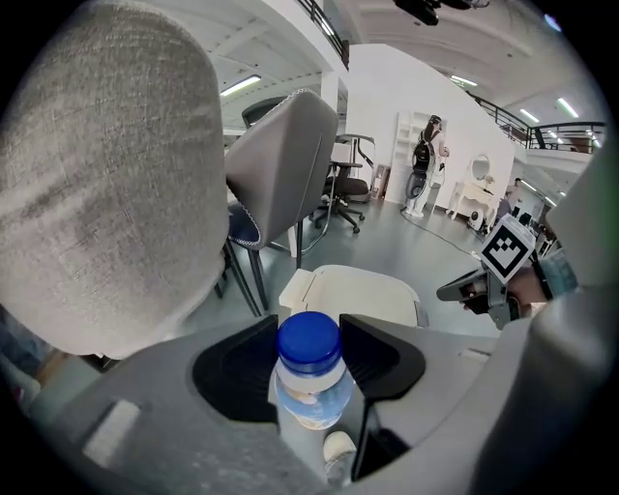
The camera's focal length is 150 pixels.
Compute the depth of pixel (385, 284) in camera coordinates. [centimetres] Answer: About 34.7 cm
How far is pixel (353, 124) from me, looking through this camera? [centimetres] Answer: About 276.6 cm
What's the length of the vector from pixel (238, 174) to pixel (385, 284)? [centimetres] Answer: About 44.0 cm
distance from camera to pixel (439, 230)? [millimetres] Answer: About 1705 mm
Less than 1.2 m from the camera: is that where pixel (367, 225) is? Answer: Nope
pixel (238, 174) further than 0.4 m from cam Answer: Nope
